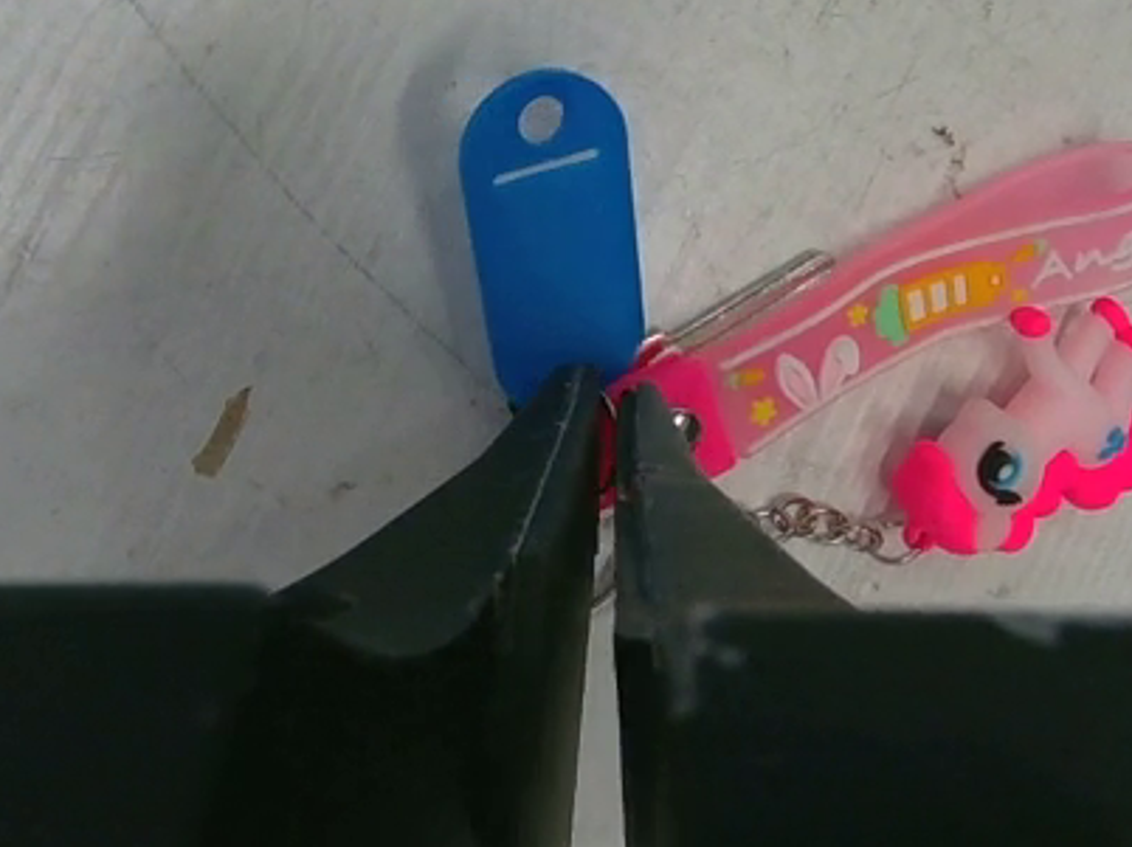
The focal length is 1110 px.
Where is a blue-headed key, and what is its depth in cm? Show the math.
Location: (547, 164)
Edge pixels: (531, 74), (575, 361)
Apparent span = √((575 - 531)² + (361 - 74)²) = 290 px
Physical span ≈ 3.8 cm
Depth = focal length × physical span / apparent span = 1110 × 3.8 / 290 = 14.5 cm
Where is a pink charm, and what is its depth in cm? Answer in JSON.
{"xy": [1096, 409], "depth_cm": 17.3}
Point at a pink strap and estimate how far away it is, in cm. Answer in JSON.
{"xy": [1065, 232], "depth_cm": 16.7}
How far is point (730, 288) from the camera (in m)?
0.161
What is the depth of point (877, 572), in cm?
17.7
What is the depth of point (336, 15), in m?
0.137
